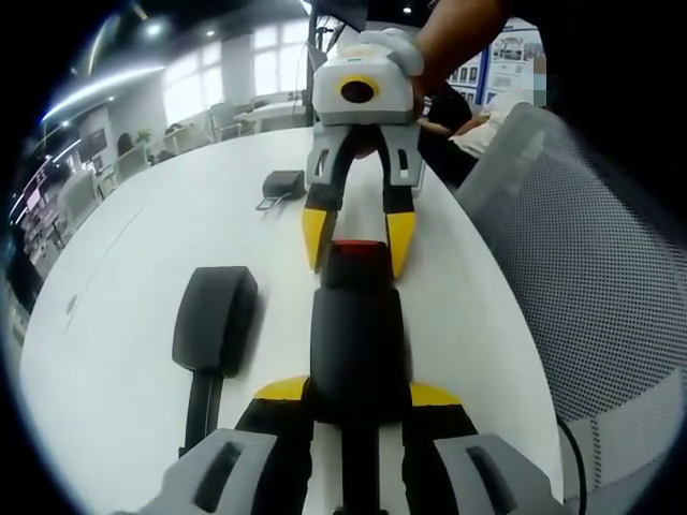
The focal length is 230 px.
Of the two, point (212, 393) and point (298, 118), the one nearest the camera is point (212, 393).
distance from point (298, 118) to point (428, 220) is roughly 2501mm
Along the camera's viewing axis, point (245, 143) is 525mm out.
